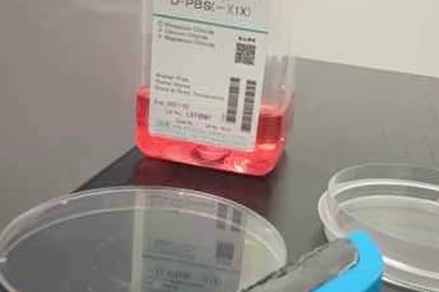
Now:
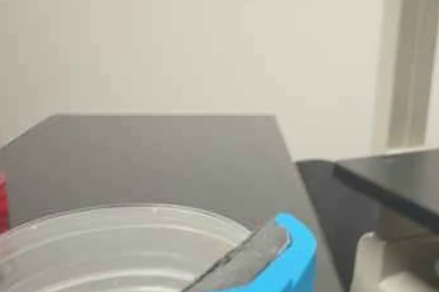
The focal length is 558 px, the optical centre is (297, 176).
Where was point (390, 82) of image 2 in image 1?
out of view
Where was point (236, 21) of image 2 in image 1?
out of view
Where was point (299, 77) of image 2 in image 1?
out of view
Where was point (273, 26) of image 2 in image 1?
out of view
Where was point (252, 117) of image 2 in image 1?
out of view
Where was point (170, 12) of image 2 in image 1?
out of view
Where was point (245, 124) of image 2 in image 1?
out of view
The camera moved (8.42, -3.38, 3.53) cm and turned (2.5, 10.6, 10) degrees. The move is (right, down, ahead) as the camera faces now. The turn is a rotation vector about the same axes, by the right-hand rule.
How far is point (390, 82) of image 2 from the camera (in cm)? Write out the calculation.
Same point in image 1: out of view, so can't triangulate
Depth ≈ 43.2 cm
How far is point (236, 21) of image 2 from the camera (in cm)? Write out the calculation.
Same point in image 1: out of view, so can't triangulate
Depth ≈ 108.1 cm
